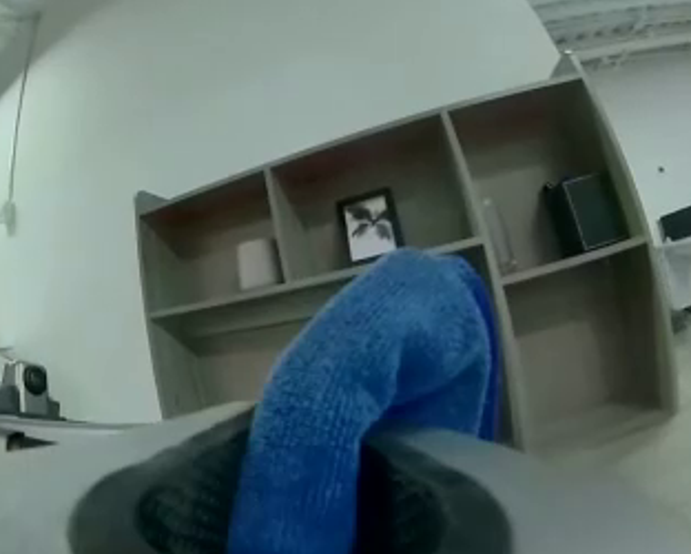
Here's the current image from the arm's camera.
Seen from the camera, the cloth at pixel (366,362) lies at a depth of 0.083 metres.
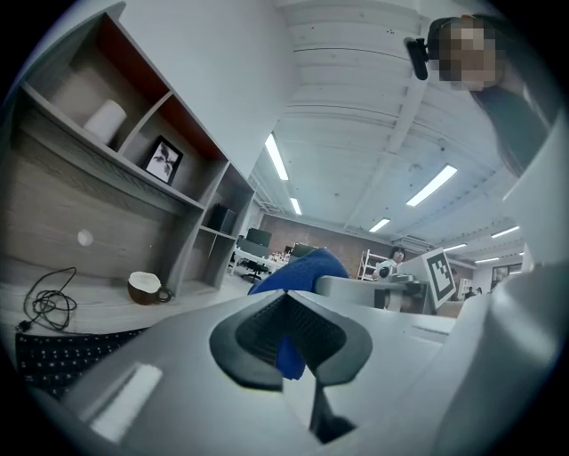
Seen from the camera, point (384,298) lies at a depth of 0.107 metres.
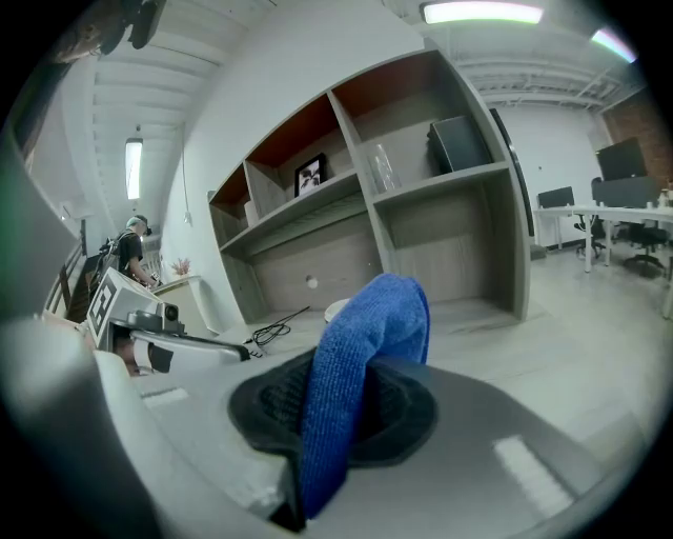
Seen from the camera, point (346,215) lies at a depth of 0.423 metres.
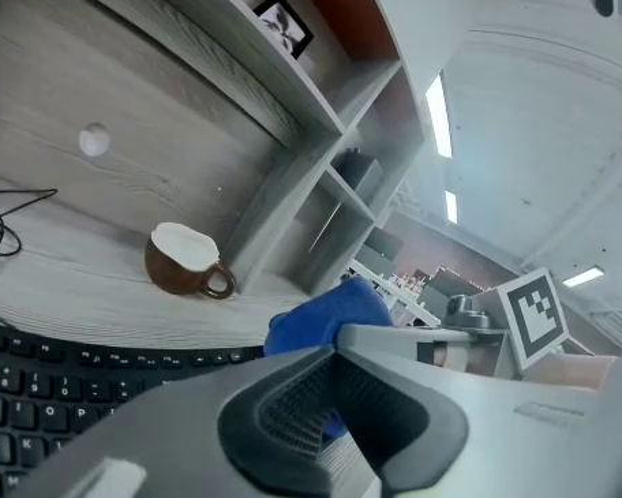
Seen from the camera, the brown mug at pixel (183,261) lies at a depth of 0.238 metres.
